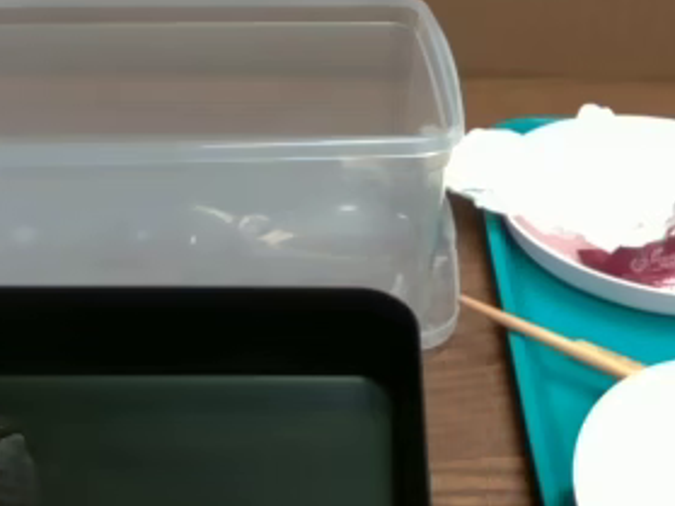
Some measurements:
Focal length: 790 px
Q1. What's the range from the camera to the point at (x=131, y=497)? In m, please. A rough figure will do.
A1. 0.29

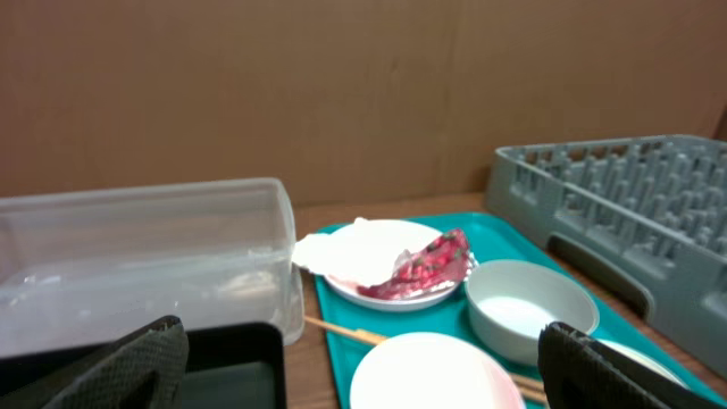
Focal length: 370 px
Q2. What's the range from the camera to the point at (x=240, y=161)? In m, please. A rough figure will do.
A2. 0.58

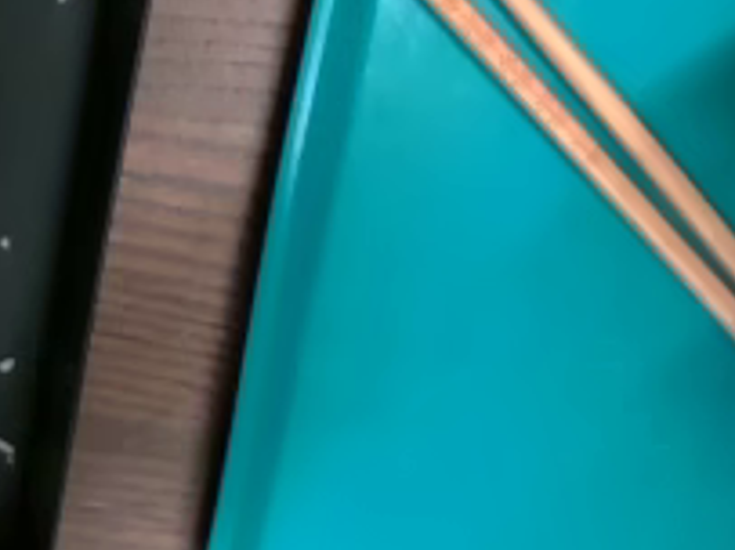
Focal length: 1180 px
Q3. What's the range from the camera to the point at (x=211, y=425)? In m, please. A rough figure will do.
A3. 0.29

